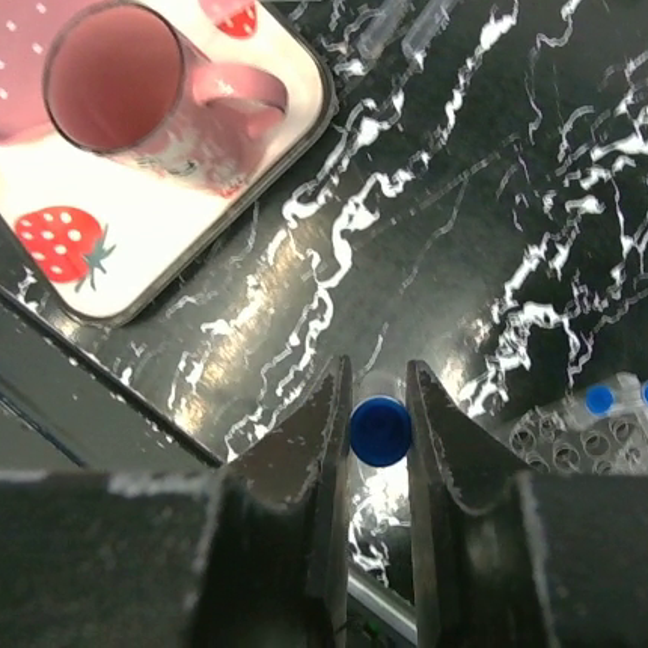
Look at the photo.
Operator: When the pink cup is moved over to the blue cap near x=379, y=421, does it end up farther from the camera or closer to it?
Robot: closer
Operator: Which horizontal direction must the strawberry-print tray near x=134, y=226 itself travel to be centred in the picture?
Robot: right
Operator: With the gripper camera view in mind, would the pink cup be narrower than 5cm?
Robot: no
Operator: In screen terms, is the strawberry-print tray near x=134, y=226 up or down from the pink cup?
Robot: down
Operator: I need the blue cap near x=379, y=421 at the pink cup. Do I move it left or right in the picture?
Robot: left
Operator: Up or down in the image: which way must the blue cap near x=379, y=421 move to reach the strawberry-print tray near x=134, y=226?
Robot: up
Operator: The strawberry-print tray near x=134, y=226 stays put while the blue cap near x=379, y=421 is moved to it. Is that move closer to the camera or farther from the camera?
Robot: farther
